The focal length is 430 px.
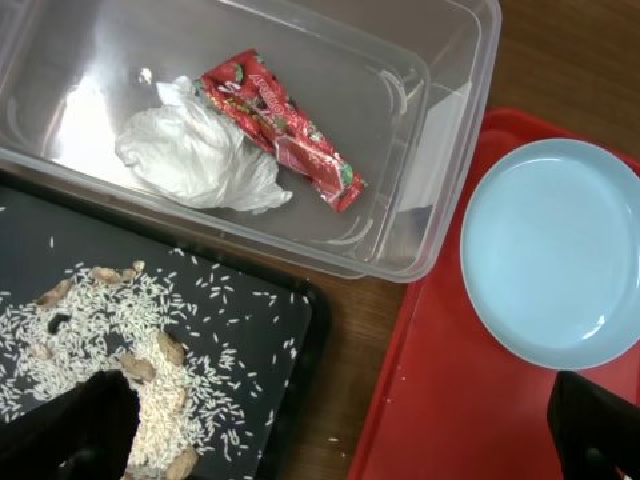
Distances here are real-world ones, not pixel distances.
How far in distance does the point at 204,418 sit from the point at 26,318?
140mm

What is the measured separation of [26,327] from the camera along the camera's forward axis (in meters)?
0.30

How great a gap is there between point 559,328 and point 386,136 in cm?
21.3

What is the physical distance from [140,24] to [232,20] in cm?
6.8

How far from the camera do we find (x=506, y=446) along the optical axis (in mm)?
336

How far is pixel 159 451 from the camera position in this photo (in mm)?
305

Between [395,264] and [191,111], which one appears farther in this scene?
[191,111]

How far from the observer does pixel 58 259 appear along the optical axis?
309 mm

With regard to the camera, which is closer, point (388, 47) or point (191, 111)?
point (191, 111)

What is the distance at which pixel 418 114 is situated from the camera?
13.43 inches

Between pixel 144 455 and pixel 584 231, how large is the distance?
0.38 metres

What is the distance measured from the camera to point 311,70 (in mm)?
341

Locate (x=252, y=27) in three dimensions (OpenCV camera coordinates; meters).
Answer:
(-0.052, -0.165, 0.338)

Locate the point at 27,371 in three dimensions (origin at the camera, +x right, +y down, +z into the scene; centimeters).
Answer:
(-19.8, 8.9, 30.1)

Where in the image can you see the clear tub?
(450, 80)

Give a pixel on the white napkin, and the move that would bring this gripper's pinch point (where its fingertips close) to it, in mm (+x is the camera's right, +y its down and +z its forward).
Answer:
[203, 160], offset (-79, -85, 188)

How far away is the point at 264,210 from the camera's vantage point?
1.042 feet

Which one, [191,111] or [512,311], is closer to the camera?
[191,111]

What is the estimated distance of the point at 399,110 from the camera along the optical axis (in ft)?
1.14
